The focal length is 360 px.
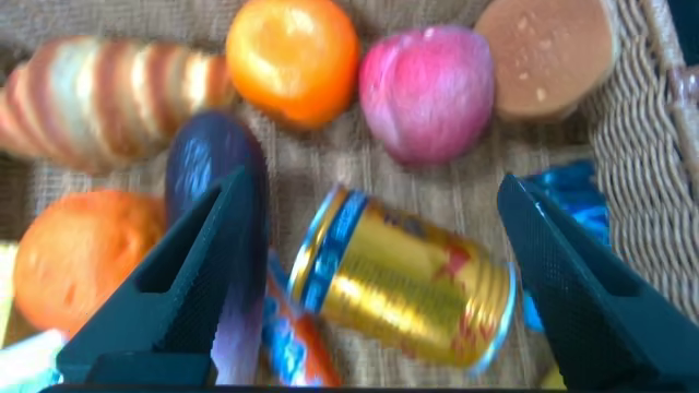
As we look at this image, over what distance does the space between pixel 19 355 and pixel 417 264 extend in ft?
0.61

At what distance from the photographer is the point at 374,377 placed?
20.0cm

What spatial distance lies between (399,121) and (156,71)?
13.6 centimetres

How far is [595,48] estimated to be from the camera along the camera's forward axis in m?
0.18

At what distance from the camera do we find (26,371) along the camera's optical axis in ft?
0.53

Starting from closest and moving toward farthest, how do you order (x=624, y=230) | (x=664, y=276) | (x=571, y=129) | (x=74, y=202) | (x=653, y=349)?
(x=653, y=349), (x=74, y=202), (x=664, y=276), (x=624, y=230), (x=571, y=129)

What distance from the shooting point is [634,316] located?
72mm

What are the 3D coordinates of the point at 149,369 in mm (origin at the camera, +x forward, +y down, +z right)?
(61, 29, -34)

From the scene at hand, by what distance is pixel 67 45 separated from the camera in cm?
18.8

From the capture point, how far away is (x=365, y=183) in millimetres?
225

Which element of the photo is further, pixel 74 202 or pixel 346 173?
pixel 346 173

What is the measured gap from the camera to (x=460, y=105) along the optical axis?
0.17 meters

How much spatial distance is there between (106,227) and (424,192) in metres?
0.17

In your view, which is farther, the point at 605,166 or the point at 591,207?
the point at 605,166

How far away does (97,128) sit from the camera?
18.7 cm

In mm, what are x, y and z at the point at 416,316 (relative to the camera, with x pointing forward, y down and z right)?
(148, 48, 29)

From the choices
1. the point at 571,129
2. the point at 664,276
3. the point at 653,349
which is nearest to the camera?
the point at 653,349

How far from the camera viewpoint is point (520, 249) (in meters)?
0.11

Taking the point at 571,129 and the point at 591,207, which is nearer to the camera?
the point at 591,207

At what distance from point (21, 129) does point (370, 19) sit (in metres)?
0.21

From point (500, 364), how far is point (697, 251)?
11.2 centimetres

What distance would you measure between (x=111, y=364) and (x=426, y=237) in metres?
0.12

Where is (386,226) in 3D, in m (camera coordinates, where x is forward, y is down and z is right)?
(0.158, 0.012, 0.017)
